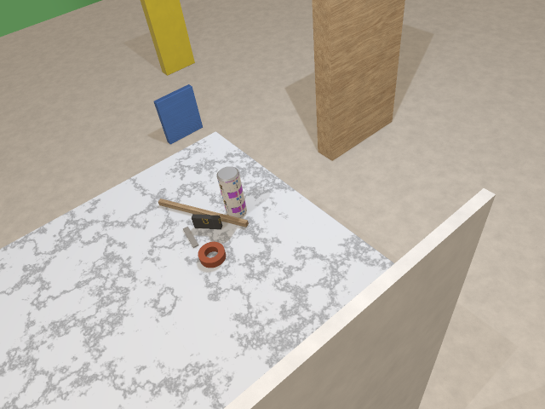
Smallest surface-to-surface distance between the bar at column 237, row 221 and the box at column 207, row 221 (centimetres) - 1.3 centimetres
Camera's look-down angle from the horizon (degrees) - 45°
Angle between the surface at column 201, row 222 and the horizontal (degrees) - 89°
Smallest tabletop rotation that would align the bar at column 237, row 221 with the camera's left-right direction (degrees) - 23°
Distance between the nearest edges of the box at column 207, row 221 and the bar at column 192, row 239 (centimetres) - 1.2 centimetres
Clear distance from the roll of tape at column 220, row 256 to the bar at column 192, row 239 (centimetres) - 2.2 centimetres
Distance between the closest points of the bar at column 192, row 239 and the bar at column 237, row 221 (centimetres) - 4.4 centimetres
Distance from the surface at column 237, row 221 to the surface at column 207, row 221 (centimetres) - 7.2 centimetres
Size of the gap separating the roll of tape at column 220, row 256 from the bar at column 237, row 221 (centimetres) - 7.7 centimetres
